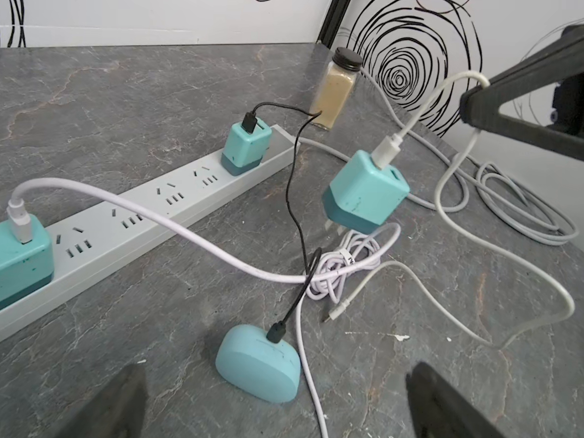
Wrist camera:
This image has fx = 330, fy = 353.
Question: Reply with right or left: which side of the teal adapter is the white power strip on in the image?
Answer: Left.

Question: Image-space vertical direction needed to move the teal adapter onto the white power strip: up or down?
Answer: Down.

